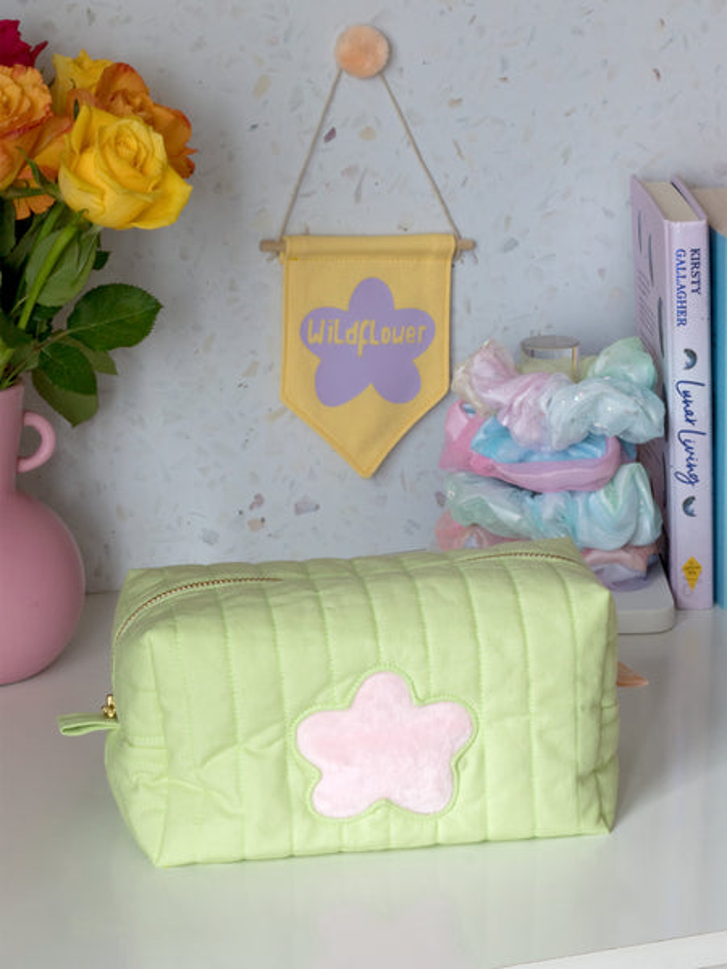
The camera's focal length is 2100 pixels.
Prompt: Jaw opening for the yellow wall hanging banner? Tell me briefly.
Response: Something like 94 millimetres.

Prompt: I'm wondering whether the book spine at 689,415 is less wide than 11 millimetres.
Response: no

Prompt: Figure out the length of the green quilted pouch. Tell me briefly.
Response: 244 millimetres.

